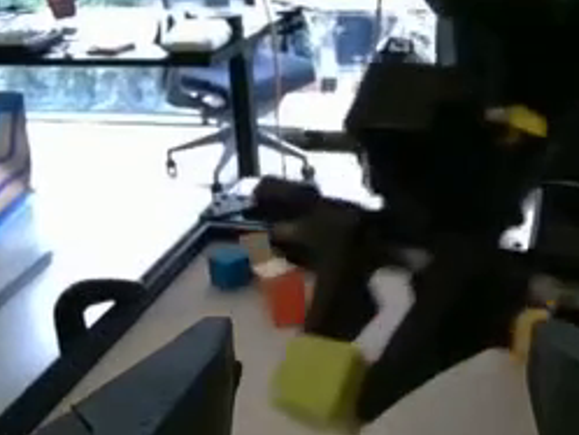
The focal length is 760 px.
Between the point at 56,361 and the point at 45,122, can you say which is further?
the point at 45,122

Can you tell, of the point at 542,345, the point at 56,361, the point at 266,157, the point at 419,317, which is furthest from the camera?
the point at 266,157

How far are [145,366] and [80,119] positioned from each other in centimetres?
390.8

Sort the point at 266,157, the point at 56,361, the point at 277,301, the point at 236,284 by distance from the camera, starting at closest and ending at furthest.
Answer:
the point at 56,361, the point at 277,301, the point at 236,284, the point at 266,157

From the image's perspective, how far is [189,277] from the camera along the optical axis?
73.8 cm

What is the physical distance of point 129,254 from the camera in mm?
2835

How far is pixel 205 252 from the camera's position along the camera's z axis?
2.581 feet

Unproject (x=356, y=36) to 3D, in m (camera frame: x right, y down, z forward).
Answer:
(0.317, -0.855, 3.566)

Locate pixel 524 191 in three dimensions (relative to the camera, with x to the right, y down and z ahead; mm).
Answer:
(107, -12, 344)

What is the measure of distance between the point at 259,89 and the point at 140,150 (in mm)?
1397

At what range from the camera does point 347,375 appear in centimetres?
29.5

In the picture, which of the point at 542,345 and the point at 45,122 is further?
the point at 45,122

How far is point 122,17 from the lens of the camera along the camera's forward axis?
8.330 ft

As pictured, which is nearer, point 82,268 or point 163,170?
point 82,268

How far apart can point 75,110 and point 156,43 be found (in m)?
1.73

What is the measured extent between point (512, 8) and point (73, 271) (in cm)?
258.2

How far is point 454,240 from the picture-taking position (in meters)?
0.32

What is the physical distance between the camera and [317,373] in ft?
0.99

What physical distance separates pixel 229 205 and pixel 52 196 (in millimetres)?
2697

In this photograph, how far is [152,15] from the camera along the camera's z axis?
2.52 m

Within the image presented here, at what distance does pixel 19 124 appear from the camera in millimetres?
3230

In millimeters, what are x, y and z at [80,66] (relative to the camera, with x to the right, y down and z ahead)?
(-596, -430, 2150)

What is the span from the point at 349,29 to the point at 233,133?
1310mm
